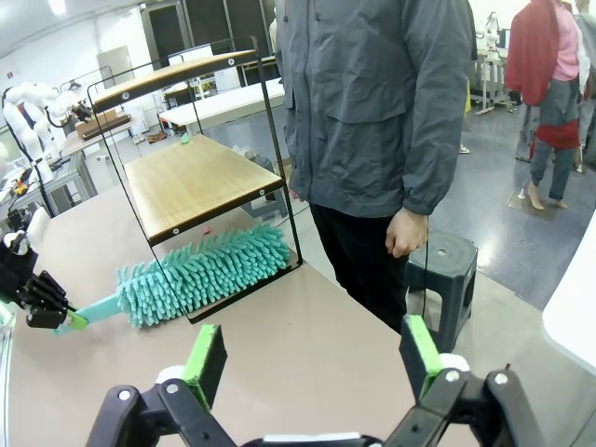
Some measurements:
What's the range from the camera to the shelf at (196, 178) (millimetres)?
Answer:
Depth: 526 mm.
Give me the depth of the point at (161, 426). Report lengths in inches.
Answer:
Roughly 4 in from the viewpoint.
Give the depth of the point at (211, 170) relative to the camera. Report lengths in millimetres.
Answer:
Looks like 540 mm.
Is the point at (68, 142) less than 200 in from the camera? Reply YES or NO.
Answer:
YES.
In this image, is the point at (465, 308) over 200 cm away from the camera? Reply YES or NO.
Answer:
NO.
